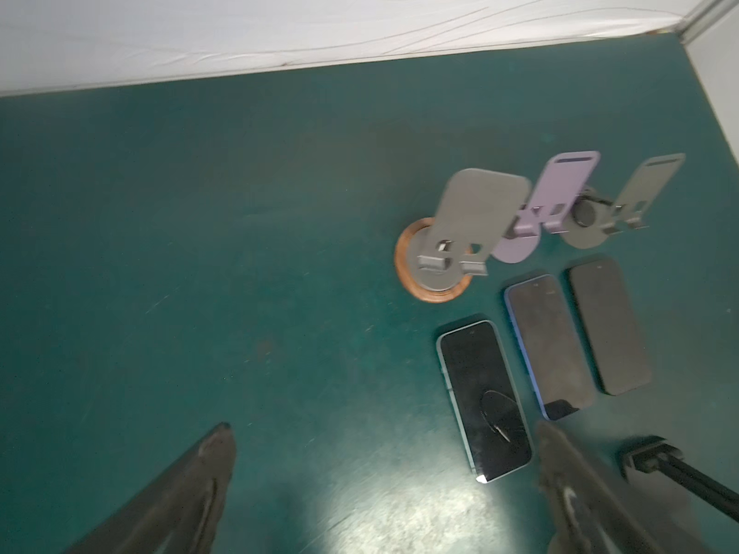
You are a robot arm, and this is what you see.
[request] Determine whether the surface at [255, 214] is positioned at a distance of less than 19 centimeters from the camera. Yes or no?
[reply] no
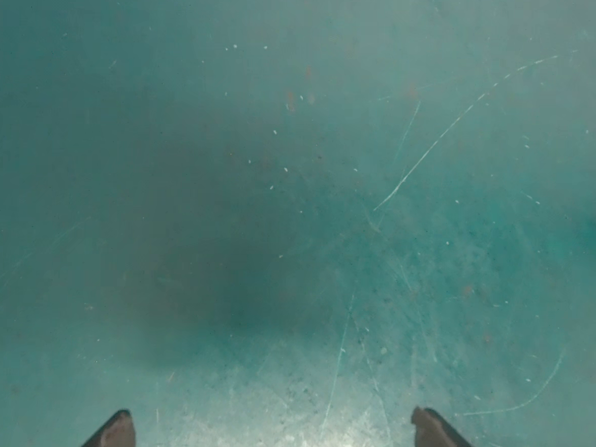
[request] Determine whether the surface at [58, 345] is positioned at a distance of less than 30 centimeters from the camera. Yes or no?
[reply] yes
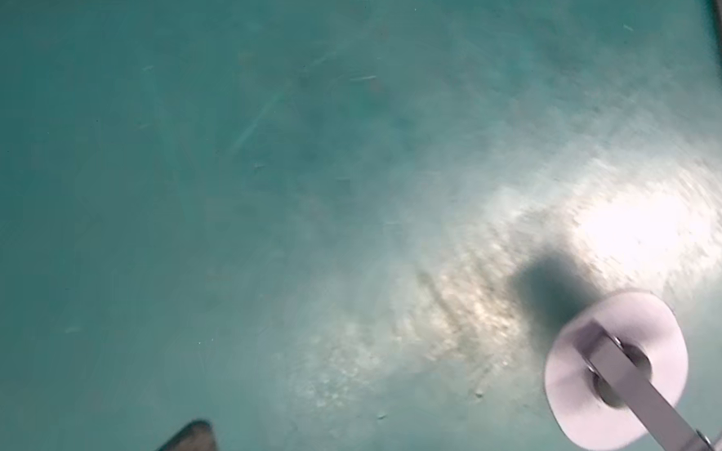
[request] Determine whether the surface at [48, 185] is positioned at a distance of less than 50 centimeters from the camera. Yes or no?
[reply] yes
